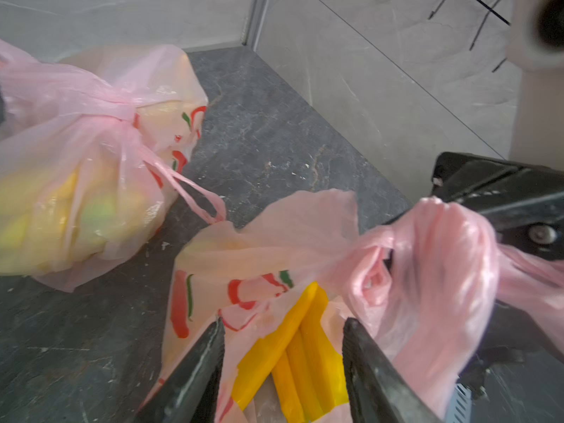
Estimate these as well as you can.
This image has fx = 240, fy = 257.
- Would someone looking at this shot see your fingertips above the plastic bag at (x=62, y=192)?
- no
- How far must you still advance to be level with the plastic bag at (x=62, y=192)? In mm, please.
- 126 mm
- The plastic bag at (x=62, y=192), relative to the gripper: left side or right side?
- left
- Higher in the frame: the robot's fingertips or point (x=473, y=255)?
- point (x=473, y=255)
